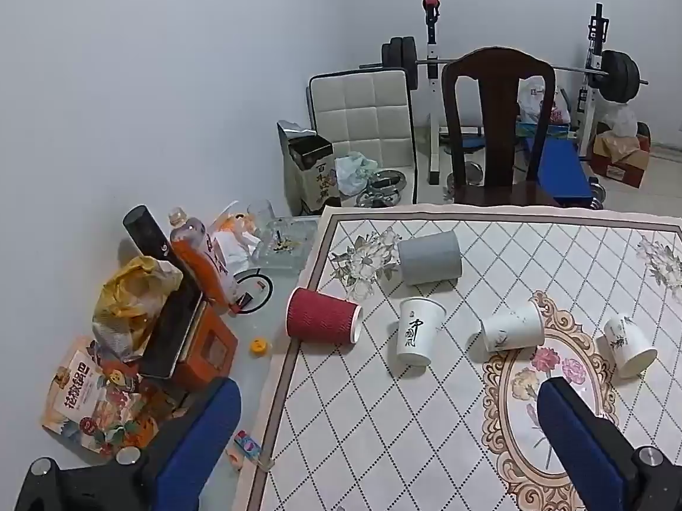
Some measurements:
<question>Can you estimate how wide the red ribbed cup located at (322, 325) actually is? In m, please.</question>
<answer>approximately 0.077 metres</answer>
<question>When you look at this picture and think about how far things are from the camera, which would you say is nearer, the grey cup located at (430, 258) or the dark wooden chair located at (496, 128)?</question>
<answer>the grey cup</answer>
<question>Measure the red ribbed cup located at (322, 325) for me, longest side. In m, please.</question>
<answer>approximately 0.115 metres</answer>
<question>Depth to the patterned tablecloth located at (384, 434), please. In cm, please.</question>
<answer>approximately 47.2 centimetres</answer>
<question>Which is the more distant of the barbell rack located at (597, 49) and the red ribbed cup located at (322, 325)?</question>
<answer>the barbell rack</answer>
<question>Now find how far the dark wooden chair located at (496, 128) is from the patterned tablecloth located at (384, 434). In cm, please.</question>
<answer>approximately 111.1 centimetres</answer>
